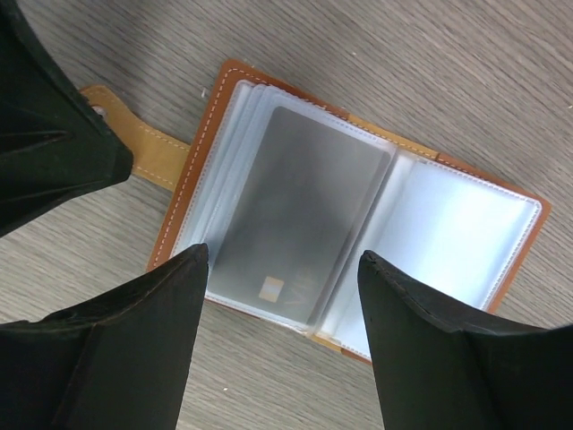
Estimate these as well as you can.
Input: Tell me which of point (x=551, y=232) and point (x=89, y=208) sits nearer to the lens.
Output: Point (x=89, y=208)
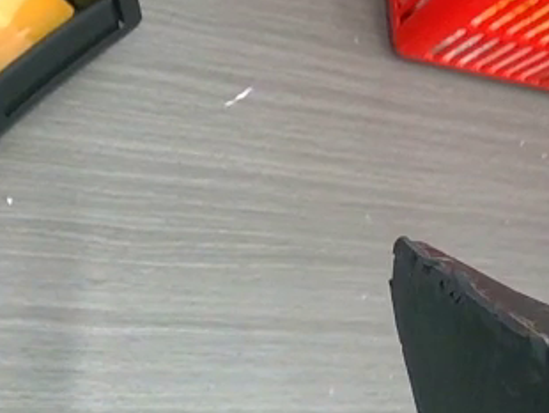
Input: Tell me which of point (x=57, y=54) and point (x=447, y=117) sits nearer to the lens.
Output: Point (x=57, y=54)
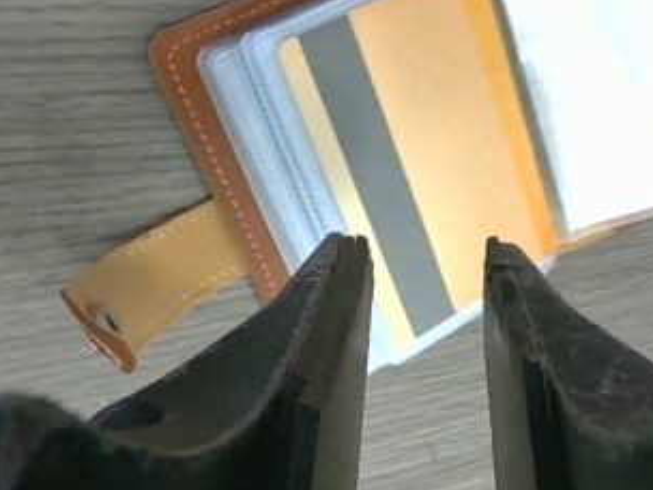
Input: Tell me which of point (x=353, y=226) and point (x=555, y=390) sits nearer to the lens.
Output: Point (x=555, y=390)
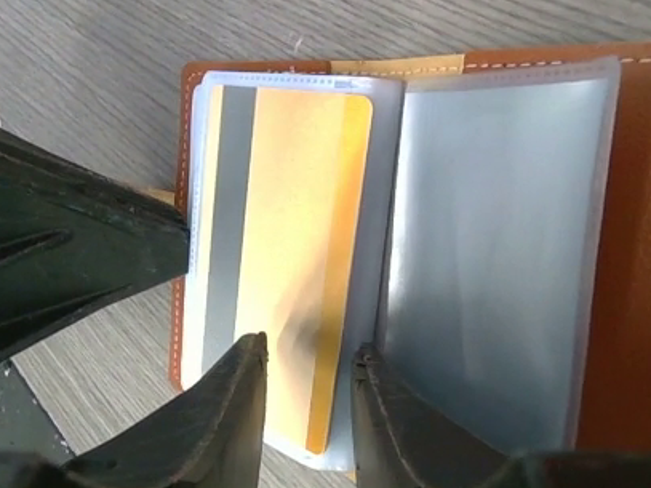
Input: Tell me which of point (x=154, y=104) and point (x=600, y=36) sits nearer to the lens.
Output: Point (x=600, y=36)
